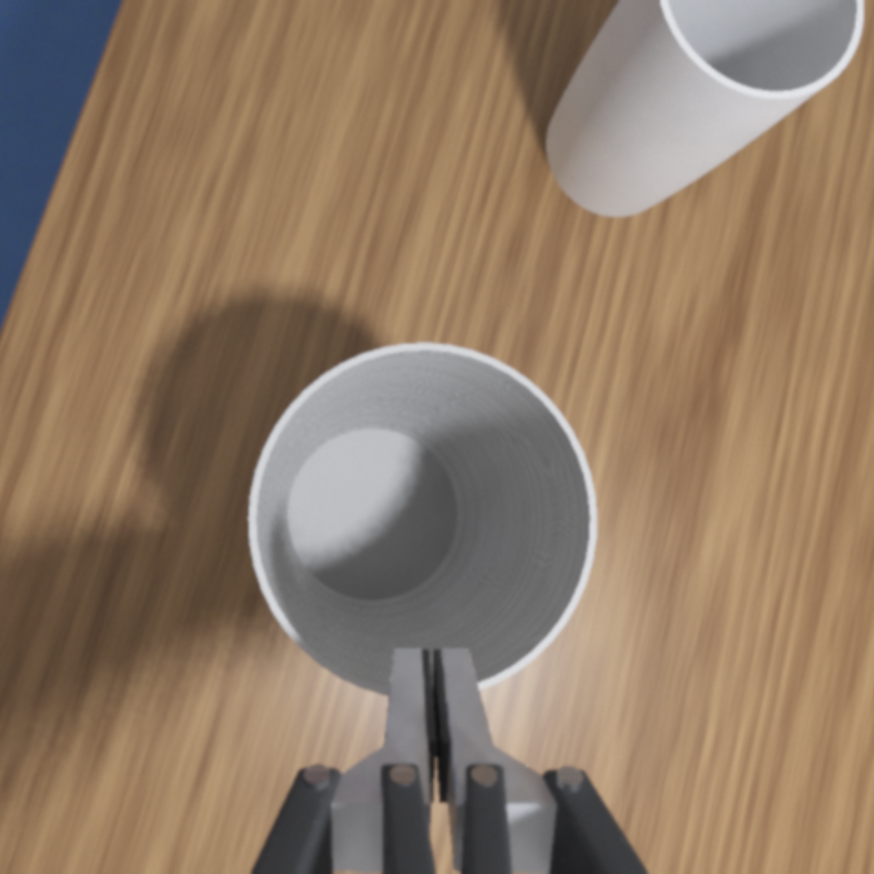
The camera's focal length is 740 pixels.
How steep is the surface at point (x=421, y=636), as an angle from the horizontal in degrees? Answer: approximately 85 degrees
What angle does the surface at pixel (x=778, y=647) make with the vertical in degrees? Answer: approximately 90 degrees
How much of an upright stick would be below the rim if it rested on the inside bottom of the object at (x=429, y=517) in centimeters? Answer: approximately 11.3 centimetres
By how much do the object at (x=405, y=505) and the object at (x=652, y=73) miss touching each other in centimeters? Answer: approximately 11.8 centimetres
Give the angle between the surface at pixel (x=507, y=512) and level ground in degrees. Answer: approximately 84 degrees
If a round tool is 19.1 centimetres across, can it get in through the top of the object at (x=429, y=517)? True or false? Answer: false
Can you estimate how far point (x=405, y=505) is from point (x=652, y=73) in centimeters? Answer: approximately 18.1 centimetres
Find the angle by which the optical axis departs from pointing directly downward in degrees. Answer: approximately 13 degrees
